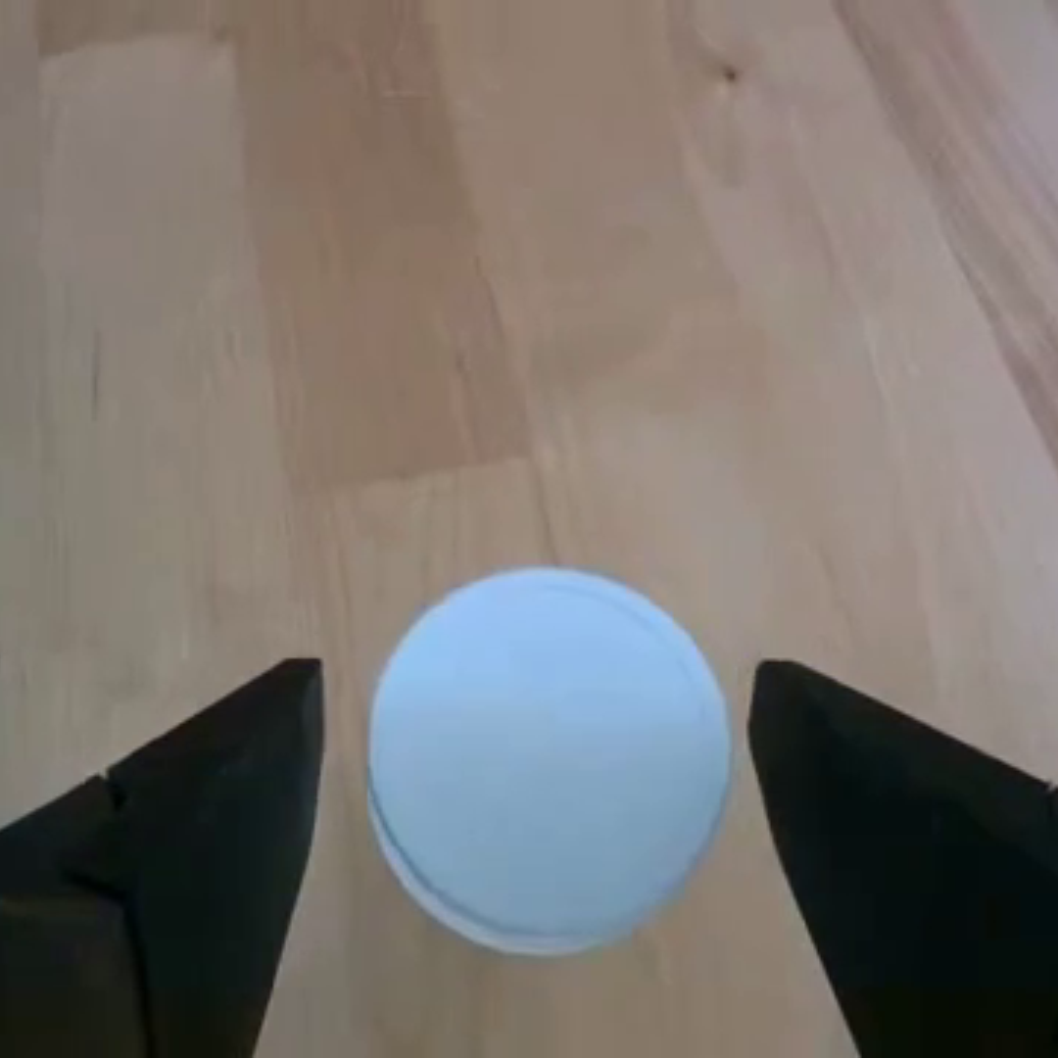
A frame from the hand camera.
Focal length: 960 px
Is the width of the white pill bottle above 2 centimeters? Yes or no?

Yes.

Depth of the white pill bottle from the viewer? Use centimeters.

9.3

